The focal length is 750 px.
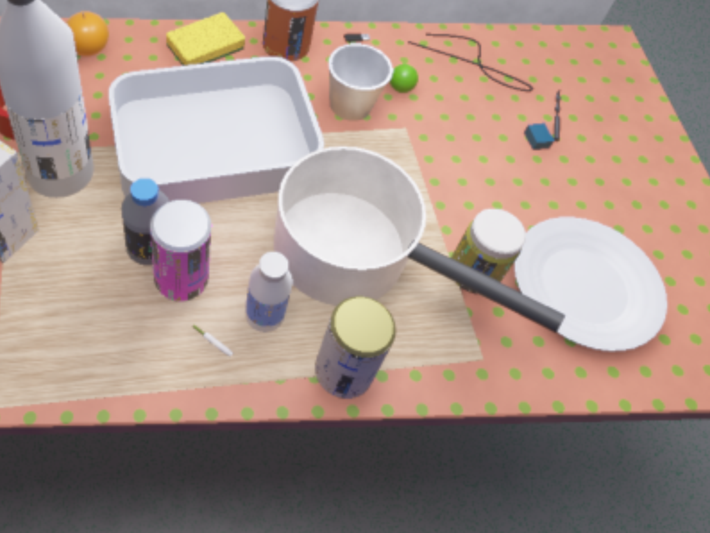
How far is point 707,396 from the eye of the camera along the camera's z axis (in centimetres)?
95.1

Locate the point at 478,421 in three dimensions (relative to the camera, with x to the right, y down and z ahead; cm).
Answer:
(13.1, 16.7, 89.8)

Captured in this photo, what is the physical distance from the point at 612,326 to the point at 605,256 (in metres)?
0.099

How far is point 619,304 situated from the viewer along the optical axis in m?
0.987

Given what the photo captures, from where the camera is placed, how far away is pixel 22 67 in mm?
711

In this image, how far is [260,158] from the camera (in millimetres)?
999

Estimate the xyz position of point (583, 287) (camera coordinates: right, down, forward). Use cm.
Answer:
(27.5, 2.0, 99.0)

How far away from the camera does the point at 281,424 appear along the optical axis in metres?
0.846

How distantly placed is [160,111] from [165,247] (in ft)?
1.030

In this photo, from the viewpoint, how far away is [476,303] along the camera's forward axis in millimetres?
954

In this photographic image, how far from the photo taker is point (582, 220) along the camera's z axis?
1.025 metres

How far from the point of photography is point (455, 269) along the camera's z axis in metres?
0.848

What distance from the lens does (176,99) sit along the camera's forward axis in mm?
1024

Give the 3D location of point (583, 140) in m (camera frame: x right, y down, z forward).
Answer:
(0.322, -0.184, 1.124)
